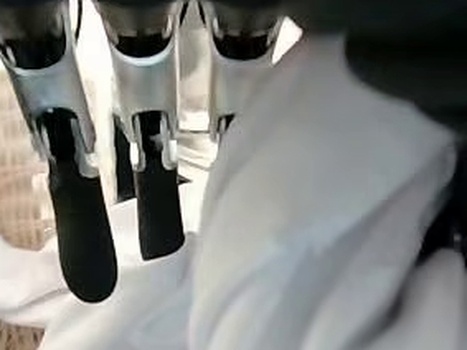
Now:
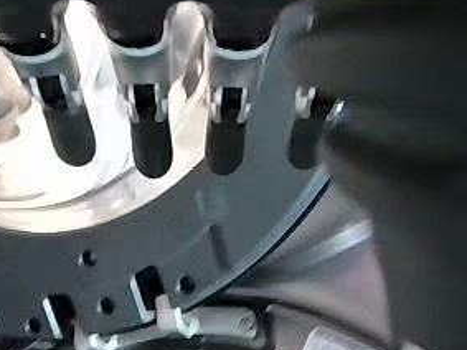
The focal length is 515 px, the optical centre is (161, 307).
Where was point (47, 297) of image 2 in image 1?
hidden
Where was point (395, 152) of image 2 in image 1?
on the gripper
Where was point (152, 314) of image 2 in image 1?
hidden
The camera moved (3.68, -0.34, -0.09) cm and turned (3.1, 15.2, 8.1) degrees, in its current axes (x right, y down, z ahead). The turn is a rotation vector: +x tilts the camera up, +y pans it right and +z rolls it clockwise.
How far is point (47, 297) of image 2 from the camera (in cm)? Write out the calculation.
Same point in image 1: hidden, so can't triangulate
Estimated depth ≈ 35.1 cm
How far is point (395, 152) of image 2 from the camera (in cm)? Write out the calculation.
Same point in image 1: it moves with the camera, so can't triangulate
Estimated depth ≈ 6.3 cm
